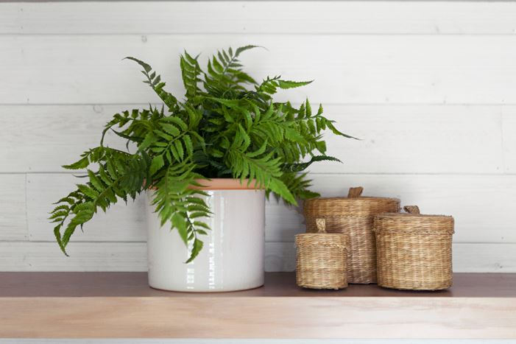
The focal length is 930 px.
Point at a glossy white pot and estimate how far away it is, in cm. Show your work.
Location: (219, 248)
Edge pixels: (149, 283), (263, 213)
Span in pixels = sqrt((263 - 149)**2 + (283 - 213)**2) = 134 px
Real span ~ 19.5 cm
Depth = focal length * real span / span in pixels = 930 * 19.5 / 134 = 135.3 cm
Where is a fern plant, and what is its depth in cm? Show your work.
Location: (199, 147)
Edge pixels: (51, 211), (321, 107)
Span in pixels = sqrt((321 - 51)**2 + (211 - 107)**2) = 289 px
Real span ~ 42.0 cm
Depth = focal length * real span / span in pixels = 930 * 42.0 / 289 = 135.2 cm
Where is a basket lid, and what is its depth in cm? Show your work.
Location: (350, 205)
Edge pixels: (304, 206), (399, 202)
Span in pixels = sqrt((399 - 304)**2 + (206 - 202)**2) = 95 px
Real span ~ 14.5 cm
Depth = focal length * real span / span in pixels = 930 * 14.5 / 95 = 141.9 cm
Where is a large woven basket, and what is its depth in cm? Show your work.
Location: (352, 226)
Edge pixels: (338, 197), (375, 281)
Span in pixels = sqrt((375 - 338)**2 + (281 - 197)**2) = 92 px
Real span ~ 14.0 cm
Depth = focal length * real span / span in pixels = 930 * 14.0 / 92 = 141.5 cm
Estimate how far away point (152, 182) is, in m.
1.327
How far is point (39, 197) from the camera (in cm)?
157.7
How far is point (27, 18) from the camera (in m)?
1.591
